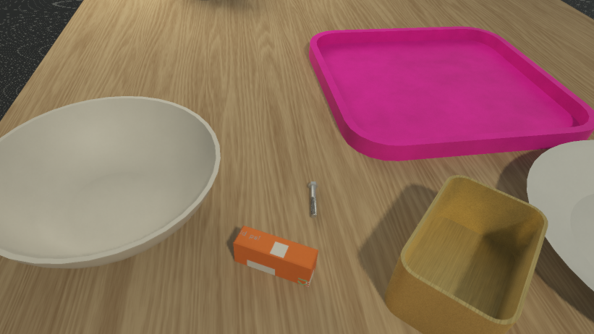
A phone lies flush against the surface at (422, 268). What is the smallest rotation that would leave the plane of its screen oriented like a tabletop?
0 degrees.
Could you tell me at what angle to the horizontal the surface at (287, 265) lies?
89 degrees.
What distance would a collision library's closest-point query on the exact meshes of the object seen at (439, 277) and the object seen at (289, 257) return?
0.045 metres.
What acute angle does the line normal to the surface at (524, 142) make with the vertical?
90 degrees.
